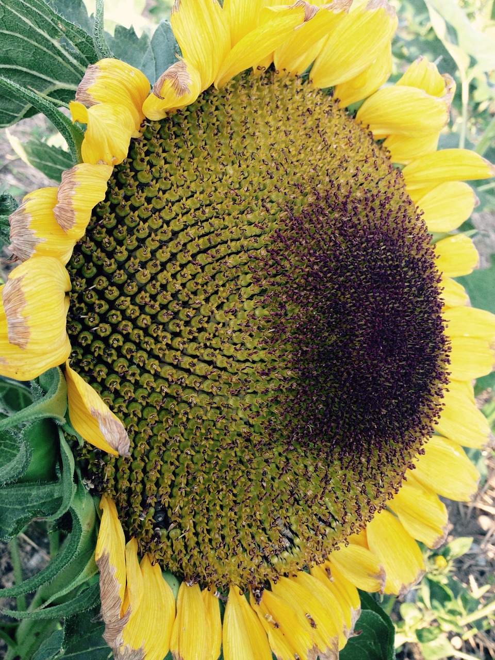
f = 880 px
> For a 370 millimetres opening, is the flower disc at (258, 332) narrow enough? Return JSON.
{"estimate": true}
> How far away from the viewer does the yellow petal at (111, 572) sit, in millimetres? Return JSON.
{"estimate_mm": 359}
> how far away is the yellow petal at (111, 572) from the flower disc at (258, 332)
Answer in millimetres. Return JSON.
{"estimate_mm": 115}
